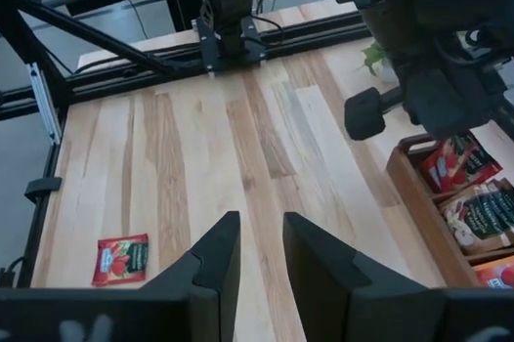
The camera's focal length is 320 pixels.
Query: How far ahead of your fingertips is the red tea sachet seen at x=123, y=252, counting only the way the gripper faces?
Result: 27.5 centimeters
Query: how far should the hand go to the side and up or down to be in front of the red tea sachet seen at x=123, y=252
Result: 16.2 centimeters to the left, 20.8 centimeters down
Query: Quick one: is the wooden tray seen at x=416, y=147 leftward of the tool tip?
Result: no
Query: Is the wooden tray seen at x=416, y=147 beyond where the jaws end up after a 20 centimeters advance along their pointing direction?
Result: yes
